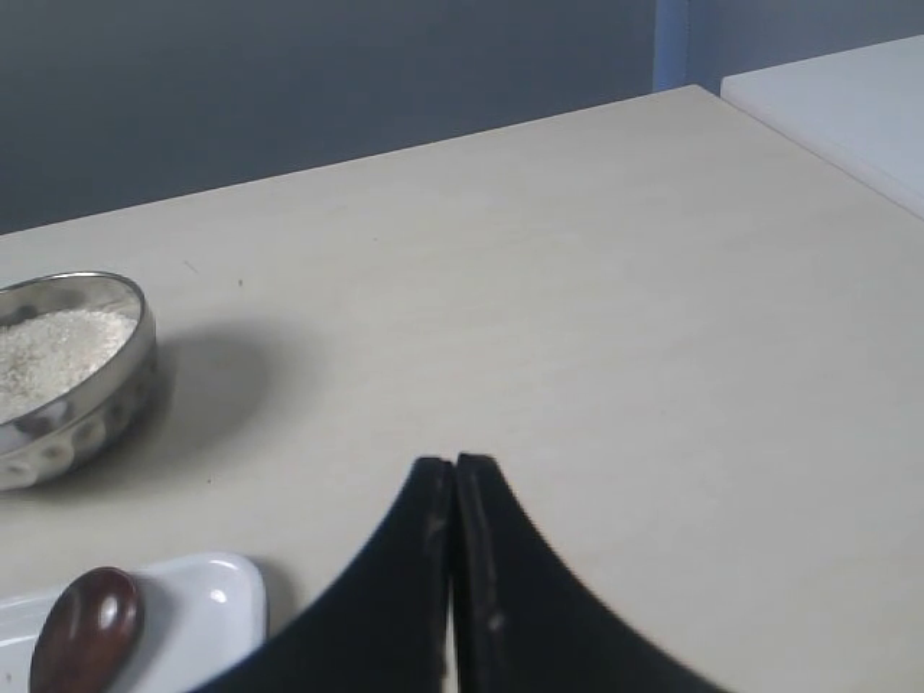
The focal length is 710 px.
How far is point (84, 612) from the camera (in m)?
0.285
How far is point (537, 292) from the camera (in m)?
0.452
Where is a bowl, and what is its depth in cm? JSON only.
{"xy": [65, 432], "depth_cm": 33.1}
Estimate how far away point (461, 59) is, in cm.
82.9
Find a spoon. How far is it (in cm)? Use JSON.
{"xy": [91, 628], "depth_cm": 28.1}
